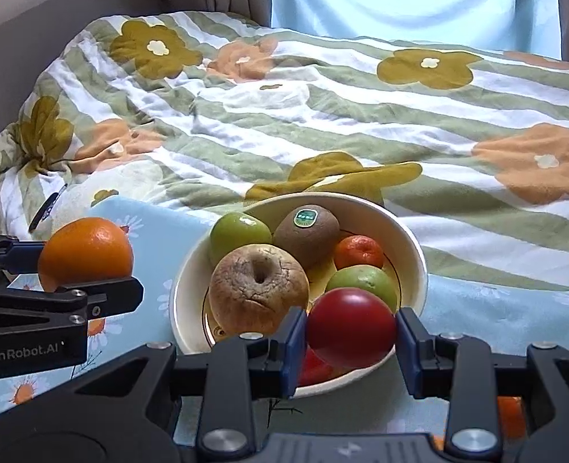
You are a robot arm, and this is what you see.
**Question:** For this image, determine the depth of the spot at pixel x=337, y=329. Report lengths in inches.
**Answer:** 5.2 in.

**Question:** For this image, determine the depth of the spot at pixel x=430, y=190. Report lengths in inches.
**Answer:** 25.8 in.

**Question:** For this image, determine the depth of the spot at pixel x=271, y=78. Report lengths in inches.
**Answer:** 45.7 in.

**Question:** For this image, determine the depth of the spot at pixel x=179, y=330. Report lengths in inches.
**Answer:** 11.9 in.

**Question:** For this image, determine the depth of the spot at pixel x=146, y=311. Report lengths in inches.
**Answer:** 14.7 in.

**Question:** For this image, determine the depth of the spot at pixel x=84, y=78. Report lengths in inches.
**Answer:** 45.4 in.

